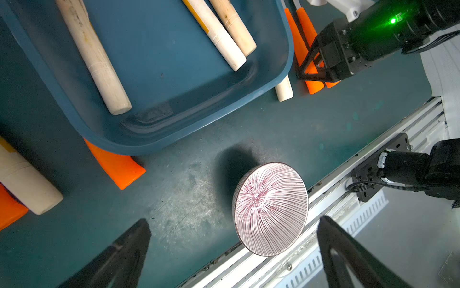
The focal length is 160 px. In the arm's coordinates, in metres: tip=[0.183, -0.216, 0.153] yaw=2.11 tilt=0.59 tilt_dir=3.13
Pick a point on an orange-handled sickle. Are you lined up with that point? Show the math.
Orange-handled sickle: at (315, 86)
Spot straight below the gripper: (194, 181)
Error right in the picture ~ 0.211 m
Error up in the picture ~ 0.145 m
Picture right, in the arm's axes = (cos(yaw), sin(yaw)) = (cos(2.11), sin(2.11)) = (-0.513, 0.858)
Picture up, in the arm's axes = (-sin(yaw), cos(yaw)) = (-0.858, -0.513)
Move = error right * picture right + error up * picture up = 0.211 * (-0.513, 0.858) + 0.145 * (-0.858, -0.513) = (-0.233, 0.107) m
Target = tip + move = (0.183, -0.216) + (-0.233, 0.107) = (-0.050, -0.109) m
Length of the move = sqrt((-0.233)**2 + 0.107**2) = 0.256 m
Lined up (within 0.02 m)? 0.256 >= 0.02, so no
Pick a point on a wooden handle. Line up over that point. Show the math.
Wooden handle: at (115, 97)
Spot straight below the gripper: (194, 181)
Error right in the picture ~ -0.091 m
Error up in the picture ~ 0.100 m
Picture right, in the arm's axes = (cos(yaw), sin(yaw)) = (cos(2.11), sin(2.11)) = (-0.513, 0.858)
Picture up, in the arm's axes = (-sin(yaw), cos(yaw)) = (-0.858, -0.513)
Move = error right * picture right + error up * picture up = -0.091 * (-0.513, 0.858) + 0.100 * (-0.858, -0.513) = (-0.039, -0.129) m
Target = tip + move = (0.183, -0.216) + (-0.039, -0.129) = (0.144, -0.345) m
Length of the move = sqrt((-0.039)**2 + (-0.129)**2) = 0.135 m
Lined up before the move (within 0.02 m)? 0.135 >= 0.02, so no
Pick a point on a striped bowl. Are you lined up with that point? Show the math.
Striped bowl: at (270, 197)
Spot straight below the gripper: (194, 181)
Error right in the picture ~ 0.118 m
Error up in the picture ~ -0.030 m
Picture right, in the arm's axes = (cos(yaw), sin(yaw)) = (cos(2.11), sin(2.11)) = (-0.513, 0.858)
Picture up, in the arm's axes = (-sin(yaw), cos(yaw)) = (-0.858, -0.513)
Move = error right * picture right + error up * picture up = 0.118 * (-0.513, 0.858) + (-0.030) * (-0.858, -0.513) = (-0.035, 0.117) m
Target = tip + move = (0.183, -0.216) + (-0.035, 0.117) = (0.148, -0.099) m
Length of the move = sqrt((-0.035)**2 + 0.117**2) = 0.122 m
Lined up (within 0.02 m)? 0.122 >= 0.02, so no
